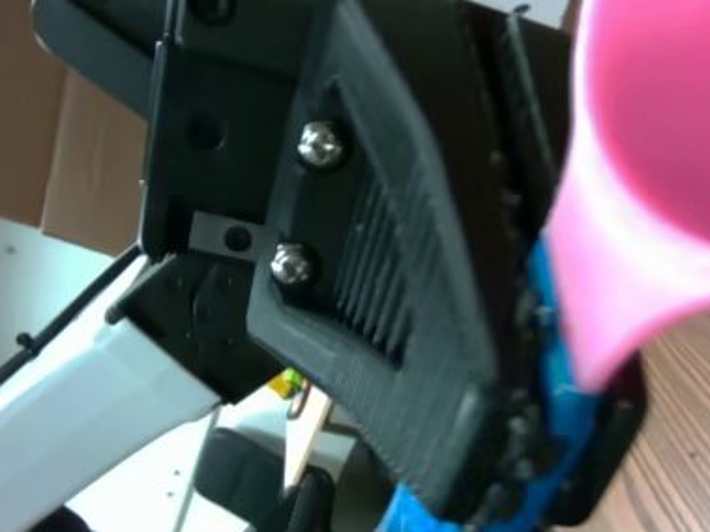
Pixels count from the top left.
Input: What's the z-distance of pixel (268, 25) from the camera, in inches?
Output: 4.1 inches
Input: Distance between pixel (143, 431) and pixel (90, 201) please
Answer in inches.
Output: 28.5 inches
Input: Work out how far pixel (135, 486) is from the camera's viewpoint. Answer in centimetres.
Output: 273.6 centimetres
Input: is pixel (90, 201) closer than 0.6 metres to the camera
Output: no
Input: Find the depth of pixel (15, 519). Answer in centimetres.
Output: 25.5 centimetres
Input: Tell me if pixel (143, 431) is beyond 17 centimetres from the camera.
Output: yes
